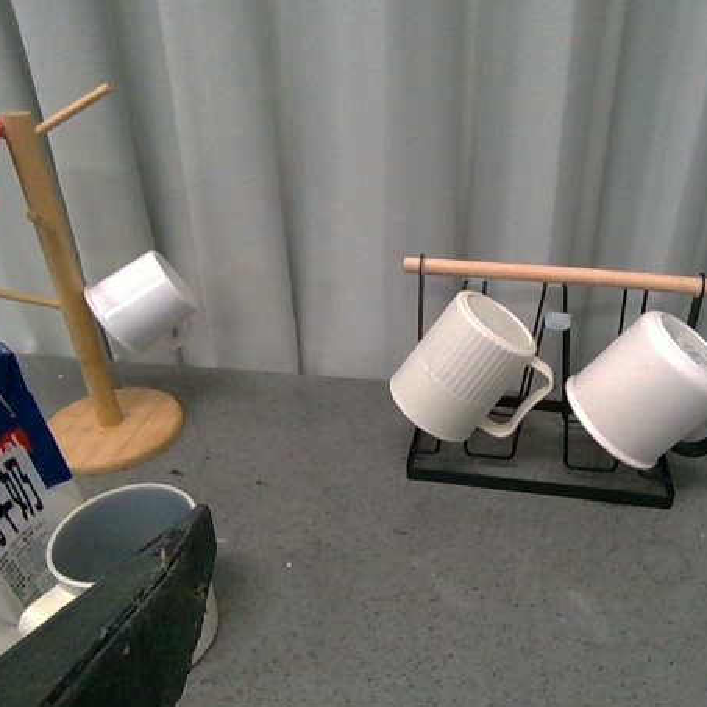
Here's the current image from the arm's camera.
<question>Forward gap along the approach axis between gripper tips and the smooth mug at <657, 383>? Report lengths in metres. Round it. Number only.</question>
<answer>0.30</answer>
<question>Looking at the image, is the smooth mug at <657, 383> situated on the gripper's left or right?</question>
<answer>right</answer>
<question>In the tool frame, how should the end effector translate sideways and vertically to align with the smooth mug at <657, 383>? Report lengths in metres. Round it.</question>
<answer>0.17 to the right / 0.15 down</answer>
